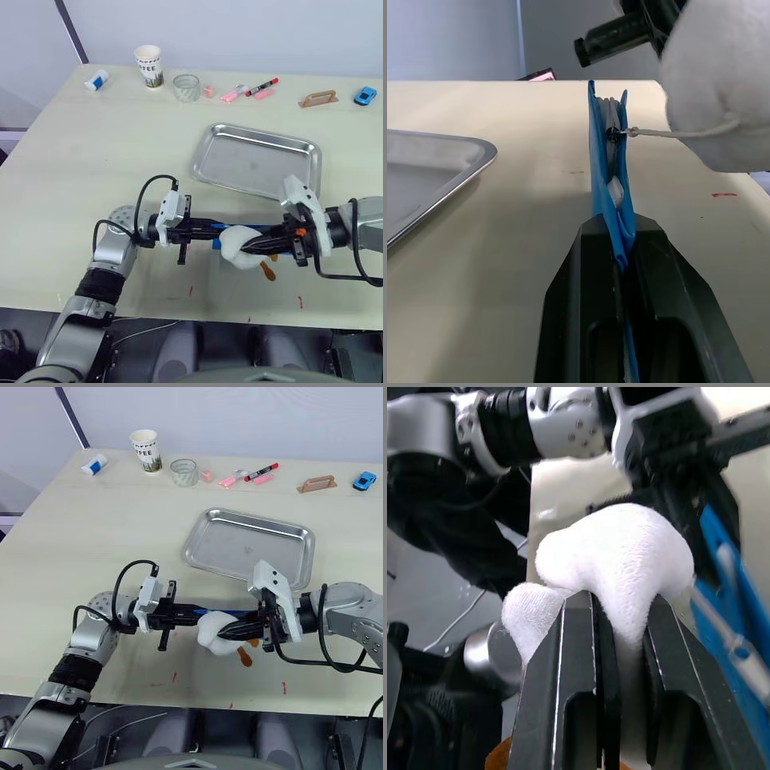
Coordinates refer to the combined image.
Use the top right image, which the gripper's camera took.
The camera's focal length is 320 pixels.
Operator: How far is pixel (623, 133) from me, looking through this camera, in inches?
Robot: 4.3 inches
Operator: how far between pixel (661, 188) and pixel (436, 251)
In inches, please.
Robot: 6.8 inches
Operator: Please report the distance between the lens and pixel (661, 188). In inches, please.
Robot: 10.1 inches
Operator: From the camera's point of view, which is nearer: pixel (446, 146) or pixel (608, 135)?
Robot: Pixel (608, 135)
